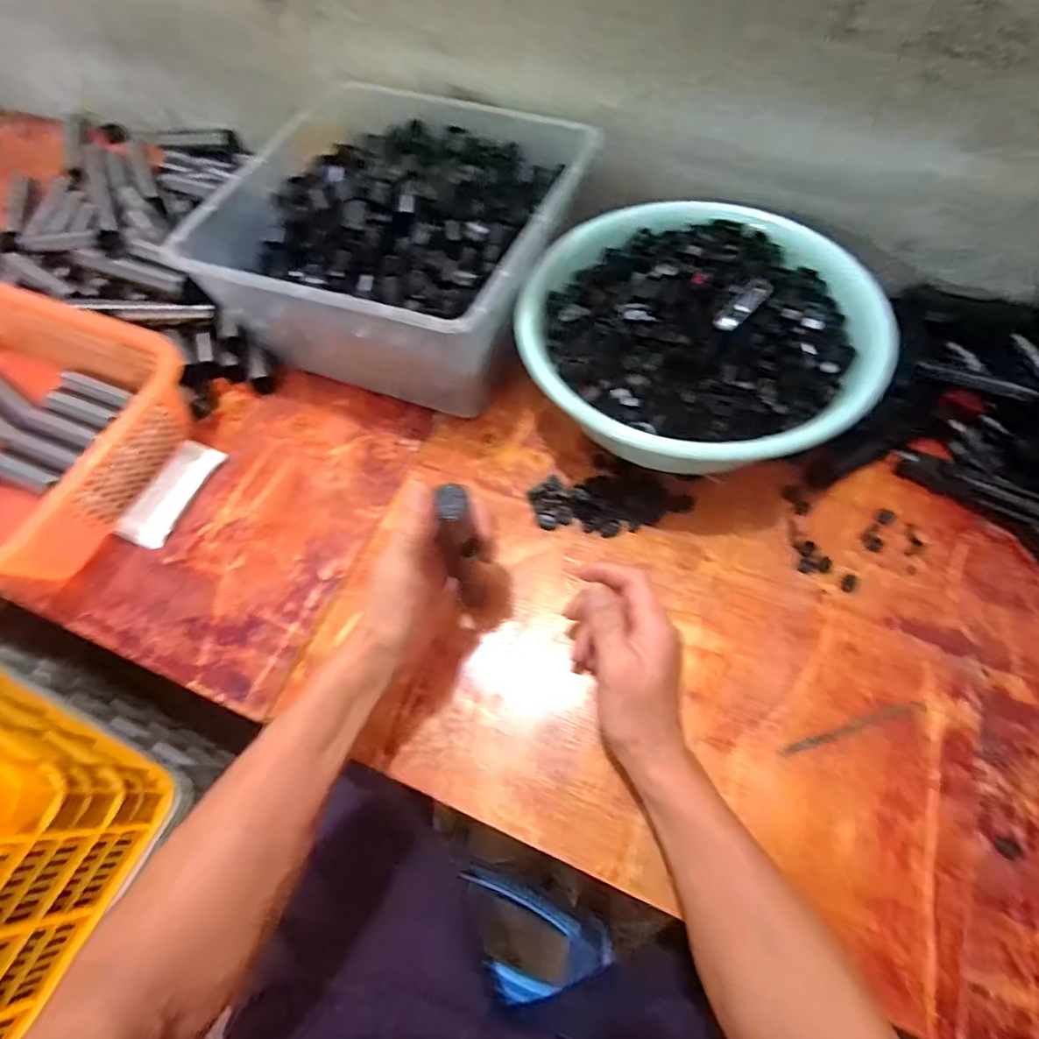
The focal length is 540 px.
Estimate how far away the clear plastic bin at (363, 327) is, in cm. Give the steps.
Edge pixels: (162, 245), (491, 392)
Physical size ≈ 36.8 cm
Size in pixels = √((491 − 162)² + (392 − 245)²) = 360 px
Distance = focal length × physical size / size in pixels = 540 × 36.8 / 360 = 55.2 cm
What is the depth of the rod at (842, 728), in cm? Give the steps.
Edge pixels: (779, 753), (923, 703)
Physical size ≈ 11.3 cm
Size in pixels = √((923 − 779)² + (753 − 703)²) = 152 px
Distance = focal length × physical size / size in pixels = 540 × 11.3 / 152 = 40.1 cm
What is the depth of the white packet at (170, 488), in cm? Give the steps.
Edge pixels: (205, 446), (132, 544)
Physical size ≈ 11.7 cm
Size in pixels = √((205 − 132)² + (544 − 446)²) = 122 px
Distance = focal length × physical size / size in pixels = 540 × 11.7 / 122 = 51.8 cm
